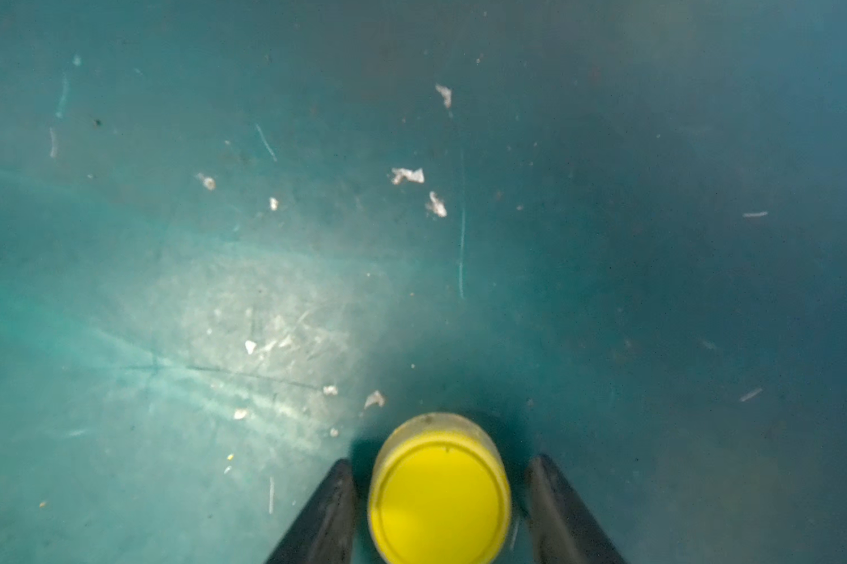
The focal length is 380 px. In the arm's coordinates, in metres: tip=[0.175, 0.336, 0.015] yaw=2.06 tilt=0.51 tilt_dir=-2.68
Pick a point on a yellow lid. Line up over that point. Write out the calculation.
Yellow lid: pixel (440, 514)
Spot straight below the gripper: (436, 486)
Offset right in the picture ≈ 0.001 m
Offset up in the picture ≈ 0.000 m
Picture right, in the arm's axes = (cos(yaw), sin(yaw)) = (cos(2.06), sin(2.06)) = (-0.470, 0.883)
Picture up, in the arm's axes = (-sin(yaw), cos(yaw)) = (-0.883, -0.470)
Move = offset right × picture right + offset up × picture up = 0.001 × (-0.470, 0.883) + 0.000 × (-0.883, -0.470) = (0.000, 0.001) m
Target = tip + move = (0.175, 0.336) + (0.000, 0.001) = (0.175, 0.337) m
Length of the move = √(0.000² + 0.001²) = 0.001 m
Lined up to begin with (within 0.02 m)? 0.001 < 0.02, so yes
